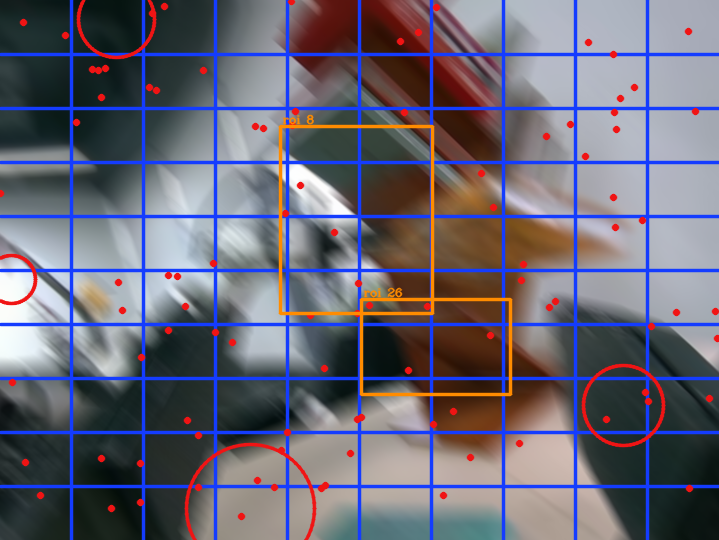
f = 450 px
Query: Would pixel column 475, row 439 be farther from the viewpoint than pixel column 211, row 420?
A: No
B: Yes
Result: B
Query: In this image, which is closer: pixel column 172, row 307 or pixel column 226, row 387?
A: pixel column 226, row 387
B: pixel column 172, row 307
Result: A
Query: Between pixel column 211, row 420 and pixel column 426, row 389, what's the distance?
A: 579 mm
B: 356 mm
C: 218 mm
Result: A
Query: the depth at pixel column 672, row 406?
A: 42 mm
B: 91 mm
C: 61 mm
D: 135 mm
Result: C
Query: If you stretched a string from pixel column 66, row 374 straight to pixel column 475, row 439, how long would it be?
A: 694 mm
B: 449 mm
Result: B
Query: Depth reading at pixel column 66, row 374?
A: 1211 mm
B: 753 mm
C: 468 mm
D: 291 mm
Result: C
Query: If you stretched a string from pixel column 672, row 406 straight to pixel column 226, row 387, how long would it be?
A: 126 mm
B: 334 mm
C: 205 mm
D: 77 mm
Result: D
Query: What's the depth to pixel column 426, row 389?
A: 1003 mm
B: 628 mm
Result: B
